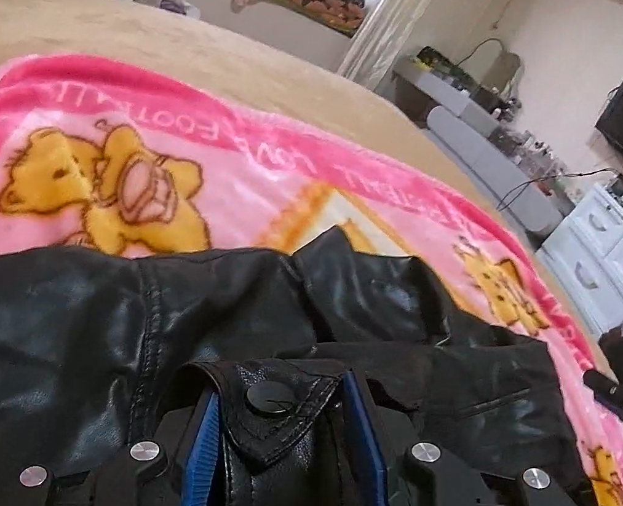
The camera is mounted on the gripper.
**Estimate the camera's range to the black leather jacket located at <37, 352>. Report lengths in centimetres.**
14.3cm from the camera.

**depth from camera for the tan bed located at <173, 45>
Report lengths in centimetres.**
The depth is 81.1cm.

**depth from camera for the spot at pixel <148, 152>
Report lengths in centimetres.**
It's 35.2cm away.

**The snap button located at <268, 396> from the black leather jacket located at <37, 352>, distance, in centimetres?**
About 12.4cm, straight-line.

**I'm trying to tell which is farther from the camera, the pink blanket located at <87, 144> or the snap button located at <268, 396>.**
Farther: the pink blanket

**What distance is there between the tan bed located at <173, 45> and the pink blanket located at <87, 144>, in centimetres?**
Looks like 65.4cm.

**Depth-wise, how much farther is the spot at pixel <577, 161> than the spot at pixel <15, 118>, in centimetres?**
139.5cm farther.

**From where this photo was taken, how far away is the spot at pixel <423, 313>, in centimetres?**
Its depth is about 35.8cm.

